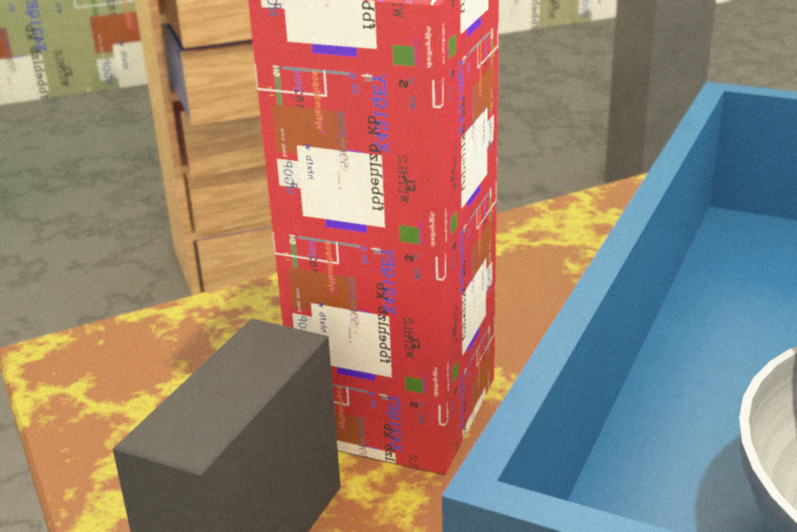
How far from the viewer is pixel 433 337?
382 millimetres

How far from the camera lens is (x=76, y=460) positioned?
42.9 centimetres

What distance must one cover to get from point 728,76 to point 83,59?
71.43 inches

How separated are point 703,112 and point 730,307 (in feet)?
0.358

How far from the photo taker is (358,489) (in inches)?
16.04

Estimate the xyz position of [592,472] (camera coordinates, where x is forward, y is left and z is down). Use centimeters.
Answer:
(40.7, -7.7, 8.2)

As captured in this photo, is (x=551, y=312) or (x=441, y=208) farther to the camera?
(x=551, y=312)

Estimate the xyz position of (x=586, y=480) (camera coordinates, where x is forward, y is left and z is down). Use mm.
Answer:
(403, -74, 84)

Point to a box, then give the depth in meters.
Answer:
(238, 440), 0.325 meters

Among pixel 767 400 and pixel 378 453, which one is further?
pixel 378 453

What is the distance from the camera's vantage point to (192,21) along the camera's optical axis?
1.445 m

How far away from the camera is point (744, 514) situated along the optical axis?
38.3 centimetres

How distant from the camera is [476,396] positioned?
44.2 cm

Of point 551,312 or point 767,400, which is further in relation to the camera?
point 551,312

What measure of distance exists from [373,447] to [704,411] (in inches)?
5.64

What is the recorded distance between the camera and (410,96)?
0.338 meters

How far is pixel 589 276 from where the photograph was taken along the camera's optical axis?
399mm

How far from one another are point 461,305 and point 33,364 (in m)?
0.224
